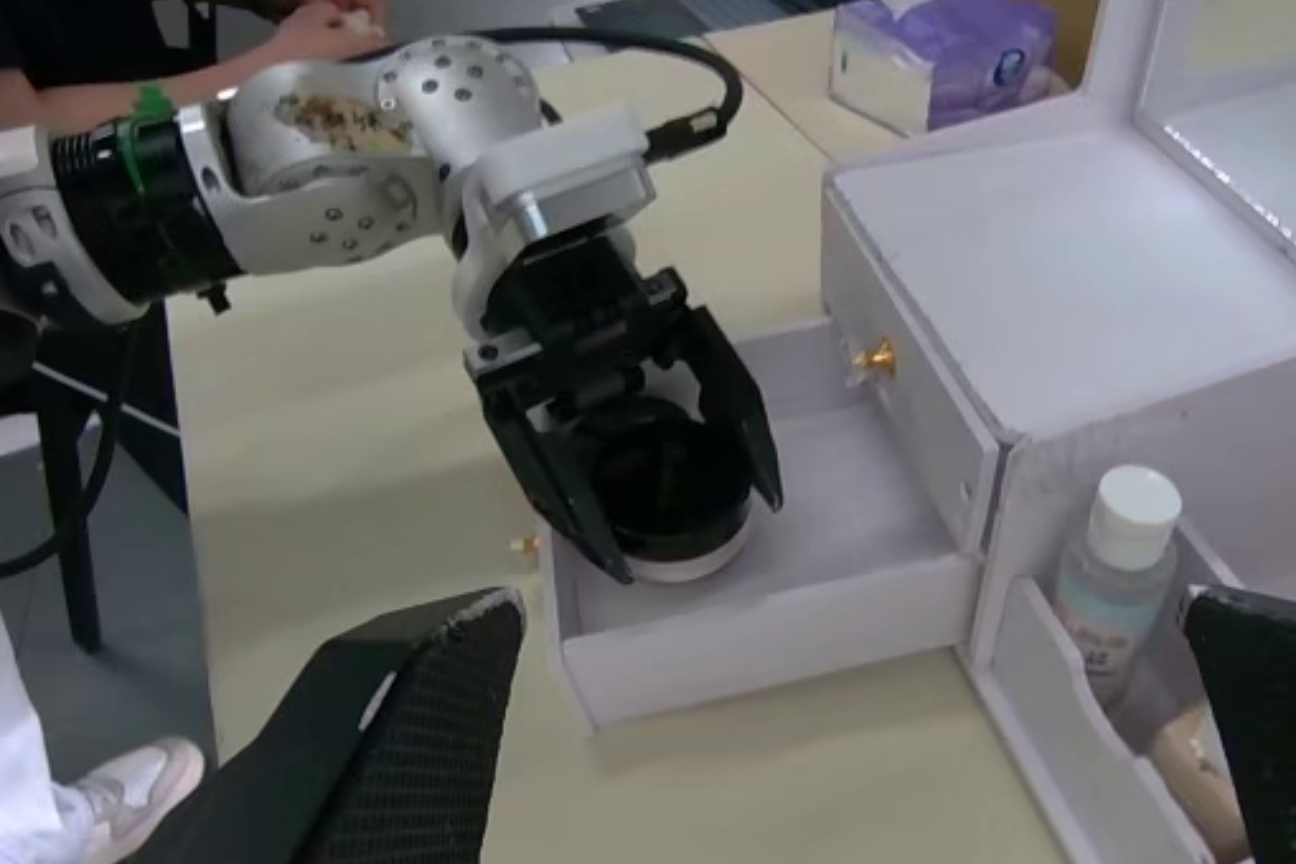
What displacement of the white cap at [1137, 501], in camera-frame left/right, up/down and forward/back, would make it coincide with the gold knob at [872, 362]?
Left by 2.5 inches, up by 1.9 inches, forward by 3.0 inches.
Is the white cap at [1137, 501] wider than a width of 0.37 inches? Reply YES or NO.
YES.
